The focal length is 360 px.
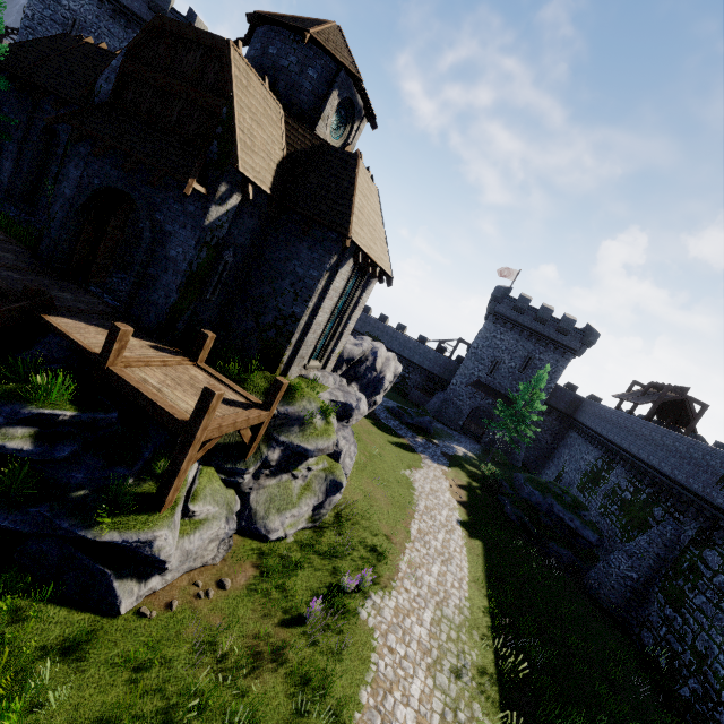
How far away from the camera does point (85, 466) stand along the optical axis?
8000 mm

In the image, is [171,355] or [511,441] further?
[511,441]

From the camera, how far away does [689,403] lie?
27969 mm

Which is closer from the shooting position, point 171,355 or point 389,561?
point 171,355

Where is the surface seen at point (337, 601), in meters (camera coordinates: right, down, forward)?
(-0.71, 6.99, 10.57)

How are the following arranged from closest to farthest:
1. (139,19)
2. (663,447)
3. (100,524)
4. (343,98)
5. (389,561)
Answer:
1. (100,524)
2. (389,561)
3. (343,98)
4. (663,447)
5. (139,19)

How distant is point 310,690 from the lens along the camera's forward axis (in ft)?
26.8

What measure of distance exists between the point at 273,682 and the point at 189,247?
454 inches

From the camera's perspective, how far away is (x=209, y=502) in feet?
32.6

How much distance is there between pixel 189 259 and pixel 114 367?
13.4 ft

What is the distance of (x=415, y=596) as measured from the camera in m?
12.8

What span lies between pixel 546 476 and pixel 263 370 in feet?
125

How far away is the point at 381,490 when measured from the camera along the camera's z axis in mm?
18469

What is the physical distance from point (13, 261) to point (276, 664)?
46.9 ft

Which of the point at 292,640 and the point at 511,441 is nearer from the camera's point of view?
the point at 292,640

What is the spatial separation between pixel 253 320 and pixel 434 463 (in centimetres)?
1918

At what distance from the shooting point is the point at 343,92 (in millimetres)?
14930

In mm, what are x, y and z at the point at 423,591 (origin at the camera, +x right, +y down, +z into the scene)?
(2266, 8419, 13305)

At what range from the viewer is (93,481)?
7973 millimetres

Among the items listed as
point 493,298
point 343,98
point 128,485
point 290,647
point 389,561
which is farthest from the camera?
point 493,298

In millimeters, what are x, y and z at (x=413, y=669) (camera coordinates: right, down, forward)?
(1431, 8537, 10062)

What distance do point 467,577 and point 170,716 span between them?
40.9 ft

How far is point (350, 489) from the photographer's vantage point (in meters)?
16.4
